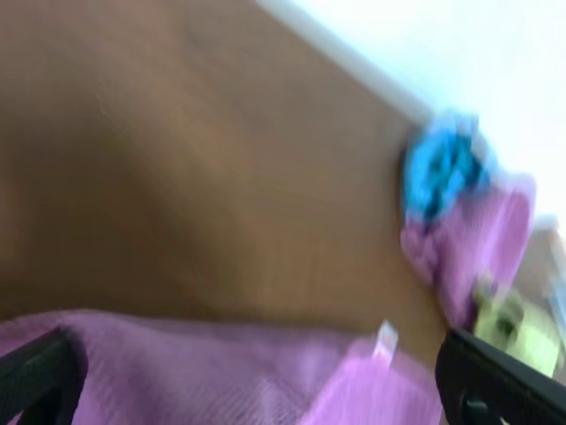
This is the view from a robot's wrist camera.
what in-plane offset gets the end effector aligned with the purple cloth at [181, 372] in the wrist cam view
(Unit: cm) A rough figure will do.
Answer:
4 centimeters to the left and 7 centimeters down in the gripper's frame.
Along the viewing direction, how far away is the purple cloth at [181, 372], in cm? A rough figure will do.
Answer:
Approximately 18 centimeters.
